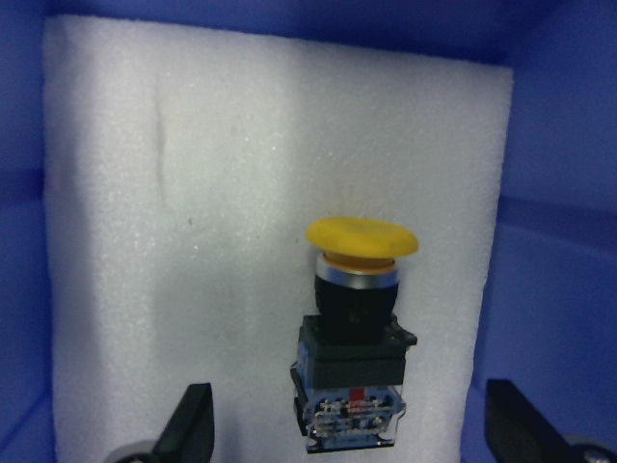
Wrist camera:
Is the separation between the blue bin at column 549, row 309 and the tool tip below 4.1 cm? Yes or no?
no
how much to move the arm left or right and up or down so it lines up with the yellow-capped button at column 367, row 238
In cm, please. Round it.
1 cm to the right and 6 cm up should do it.
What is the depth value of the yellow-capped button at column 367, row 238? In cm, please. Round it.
About 14 cm from the camera.
